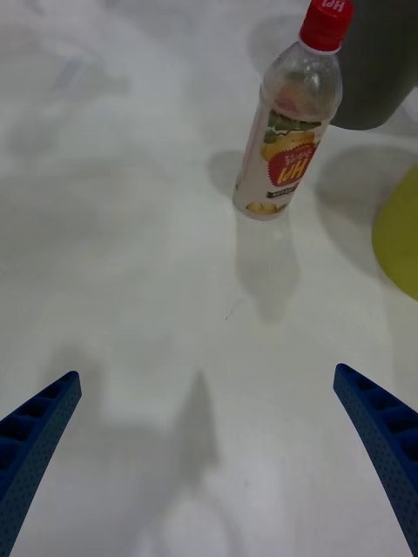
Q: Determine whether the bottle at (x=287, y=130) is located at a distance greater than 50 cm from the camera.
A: no
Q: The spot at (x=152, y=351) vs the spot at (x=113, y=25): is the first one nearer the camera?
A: yes
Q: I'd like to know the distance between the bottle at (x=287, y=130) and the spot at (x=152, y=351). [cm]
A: 22.9
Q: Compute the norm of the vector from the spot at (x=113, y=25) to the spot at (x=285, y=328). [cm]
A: 53.6
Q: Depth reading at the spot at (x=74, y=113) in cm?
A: 44.2
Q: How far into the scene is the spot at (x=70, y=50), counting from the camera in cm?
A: 49.5
